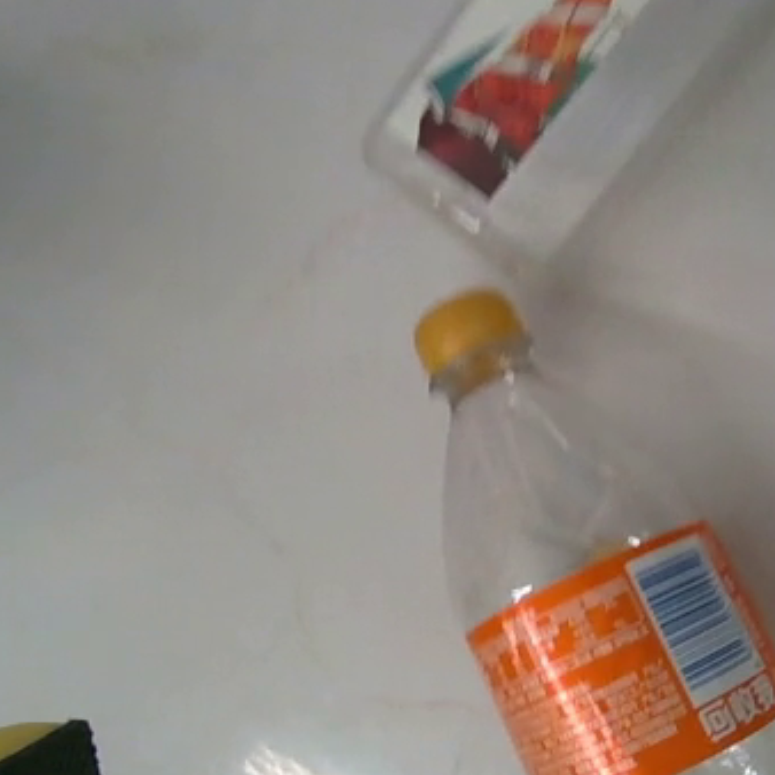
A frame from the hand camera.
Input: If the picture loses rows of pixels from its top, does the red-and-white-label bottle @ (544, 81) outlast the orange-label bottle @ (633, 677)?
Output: no
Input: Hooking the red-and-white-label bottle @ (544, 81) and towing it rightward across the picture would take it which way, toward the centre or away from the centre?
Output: away from the centre
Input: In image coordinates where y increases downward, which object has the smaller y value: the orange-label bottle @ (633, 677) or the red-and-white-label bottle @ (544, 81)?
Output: the red-and-white-label bottle
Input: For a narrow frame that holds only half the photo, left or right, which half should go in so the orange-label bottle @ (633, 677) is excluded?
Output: left
